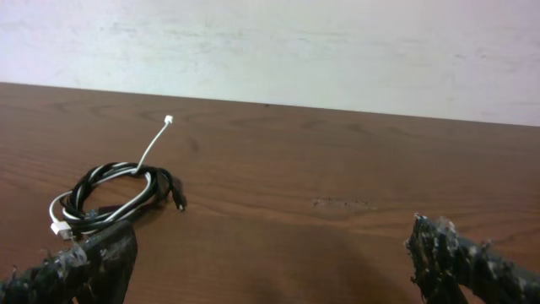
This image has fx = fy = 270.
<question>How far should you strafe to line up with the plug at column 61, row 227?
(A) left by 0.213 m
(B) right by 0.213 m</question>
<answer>(A) left by 0.213 m</answer>
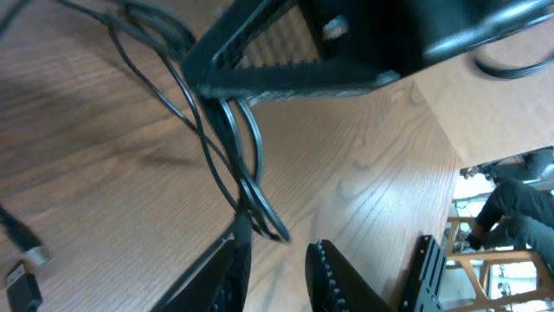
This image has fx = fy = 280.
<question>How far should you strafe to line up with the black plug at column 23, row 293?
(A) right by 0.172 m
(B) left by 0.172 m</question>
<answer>(B) left by 0.172 m</answer>
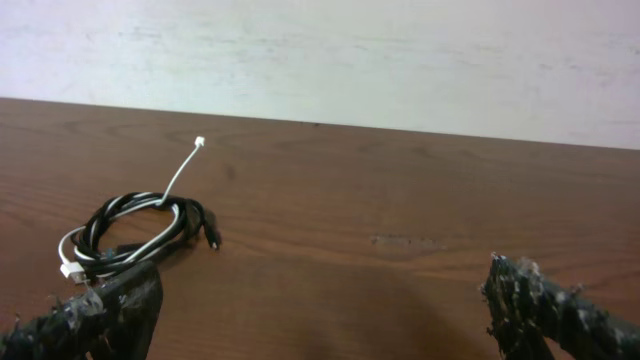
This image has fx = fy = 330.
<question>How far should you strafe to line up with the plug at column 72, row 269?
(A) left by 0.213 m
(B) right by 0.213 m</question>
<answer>(A) left by 0.213 m</answer>
